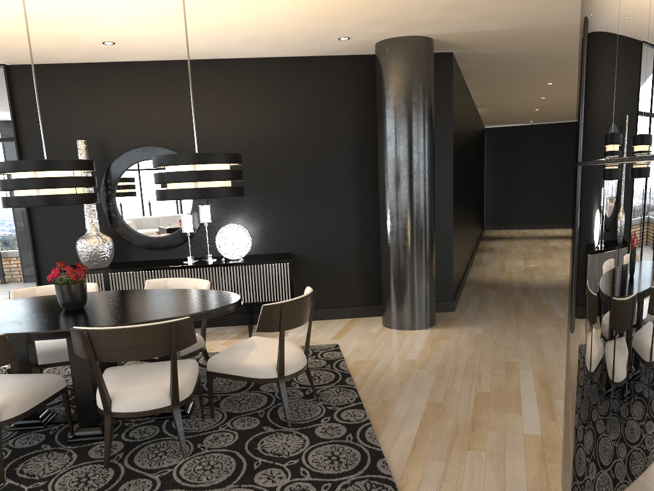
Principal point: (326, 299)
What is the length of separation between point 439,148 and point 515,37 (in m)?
1.23

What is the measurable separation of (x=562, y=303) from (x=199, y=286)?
14.0ft

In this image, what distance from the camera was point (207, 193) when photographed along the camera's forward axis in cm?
327

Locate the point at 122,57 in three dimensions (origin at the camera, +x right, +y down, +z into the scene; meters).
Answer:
(-1.95, -2.31, 5.37)

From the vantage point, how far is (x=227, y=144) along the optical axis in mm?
5776

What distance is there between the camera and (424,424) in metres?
3.45

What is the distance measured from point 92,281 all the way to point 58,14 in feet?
7.57

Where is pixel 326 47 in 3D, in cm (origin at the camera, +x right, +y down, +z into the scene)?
(0, -240, 537)

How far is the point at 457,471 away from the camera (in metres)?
2.89

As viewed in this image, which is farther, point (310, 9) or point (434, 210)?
point (434, 210)

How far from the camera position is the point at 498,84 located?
799cm

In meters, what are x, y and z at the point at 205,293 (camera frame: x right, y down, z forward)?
(-0.84, -0.04, 3.87)

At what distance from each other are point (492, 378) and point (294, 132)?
10.6 feet

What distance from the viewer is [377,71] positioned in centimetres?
532

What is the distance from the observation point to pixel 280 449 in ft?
10.4

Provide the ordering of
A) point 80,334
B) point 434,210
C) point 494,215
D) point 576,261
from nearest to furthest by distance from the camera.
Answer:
point 576,261, point 80,334, point 434,210, point 494,215

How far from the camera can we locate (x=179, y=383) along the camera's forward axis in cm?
318

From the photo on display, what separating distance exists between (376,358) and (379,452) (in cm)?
174

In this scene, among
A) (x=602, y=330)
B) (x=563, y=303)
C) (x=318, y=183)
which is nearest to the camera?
(x=602, y=330)

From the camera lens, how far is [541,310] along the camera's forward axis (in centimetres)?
620

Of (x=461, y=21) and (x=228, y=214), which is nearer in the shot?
(x=461, y=21)

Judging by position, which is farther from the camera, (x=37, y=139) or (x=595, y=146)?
(x=37, y=139)

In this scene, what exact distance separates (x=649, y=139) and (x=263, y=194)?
5.43 metres
